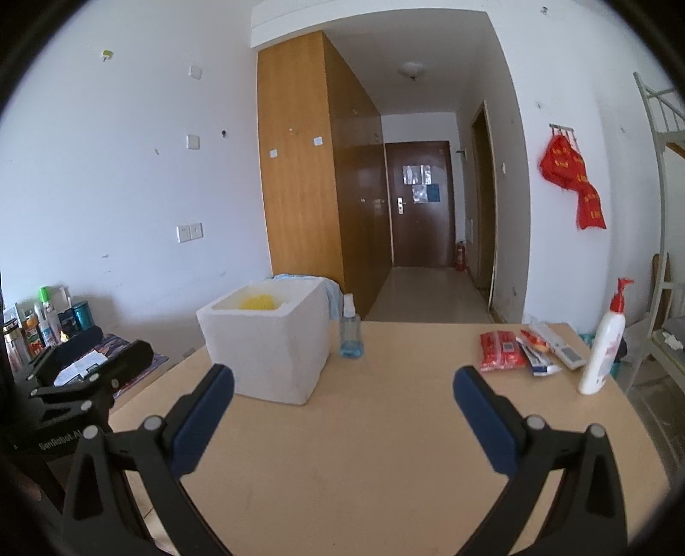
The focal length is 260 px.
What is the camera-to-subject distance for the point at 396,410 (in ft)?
1.16

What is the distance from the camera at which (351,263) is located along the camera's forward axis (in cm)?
200.7

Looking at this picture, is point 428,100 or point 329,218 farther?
point 428,100

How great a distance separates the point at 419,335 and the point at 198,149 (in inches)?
57.78

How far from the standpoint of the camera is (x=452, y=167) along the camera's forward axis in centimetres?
340.1

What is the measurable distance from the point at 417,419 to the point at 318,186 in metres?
1.63

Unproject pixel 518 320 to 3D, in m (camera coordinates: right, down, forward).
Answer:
(1.187, 0.203, 1.482)

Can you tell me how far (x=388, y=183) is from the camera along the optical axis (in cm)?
378.0

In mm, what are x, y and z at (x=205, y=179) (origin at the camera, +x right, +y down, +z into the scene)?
(-791, -640, 1255)

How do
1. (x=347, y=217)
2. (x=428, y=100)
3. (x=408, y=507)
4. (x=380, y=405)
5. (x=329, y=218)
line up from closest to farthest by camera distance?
(x=408, y=507) < (x=380, y=405) < (x=329, y=218) < (x=347, y=217) < (x=428, y=100)

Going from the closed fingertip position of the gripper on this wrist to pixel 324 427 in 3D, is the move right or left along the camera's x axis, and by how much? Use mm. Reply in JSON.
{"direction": "left", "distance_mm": 28}

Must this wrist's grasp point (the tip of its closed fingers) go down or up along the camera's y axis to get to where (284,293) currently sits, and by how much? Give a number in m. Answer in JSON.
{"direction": "up", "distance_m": 0.032}

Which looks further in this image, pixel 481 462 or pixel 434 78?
pixel 434 78

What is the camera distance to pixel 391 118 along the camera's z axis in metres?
3.42

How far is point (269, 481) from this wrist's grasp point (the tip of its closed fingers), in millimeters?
238

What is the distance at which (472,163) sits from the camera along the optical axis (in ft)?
8.70

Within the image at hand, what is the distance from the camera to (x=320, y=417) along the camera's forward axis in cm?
35.4

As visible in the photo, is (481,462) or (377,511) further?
(481,462)

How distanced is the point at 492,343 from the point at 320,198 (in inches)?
60.15

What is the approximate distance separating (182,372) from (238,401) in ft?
0.63

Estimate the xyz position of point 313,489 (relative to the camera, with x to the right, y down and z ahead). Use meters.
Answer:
(-0.034, 0.225, 0.234)

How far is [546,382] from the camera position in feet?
1.09

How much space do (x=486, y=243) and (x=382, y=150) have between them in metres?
2.02

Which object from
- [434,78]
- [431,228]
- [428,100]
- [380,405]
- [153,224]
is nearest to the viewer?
[380,405]

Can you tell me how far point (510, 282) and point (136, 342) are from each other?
2.08m

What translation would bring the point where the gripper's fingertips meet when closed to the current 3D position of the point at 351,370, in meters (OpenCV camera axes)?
(0.014, 0.108, 0.336)

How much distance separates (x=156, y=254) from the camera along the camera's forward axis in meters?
1.00
